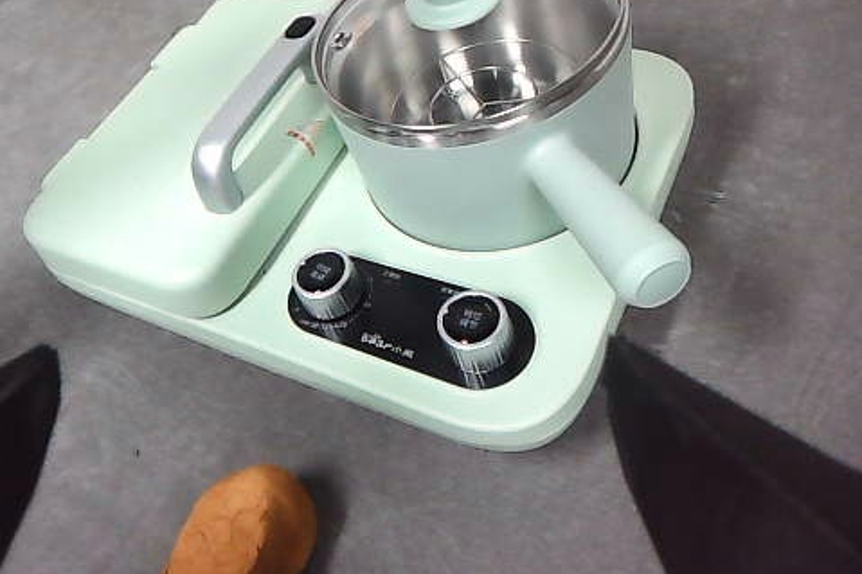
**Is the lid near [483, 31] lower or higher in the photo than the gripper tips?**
Higher

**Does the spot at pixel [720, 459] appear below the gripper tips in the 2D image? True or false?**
True

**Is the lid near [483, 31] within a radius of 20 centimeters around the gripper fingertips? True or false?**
False

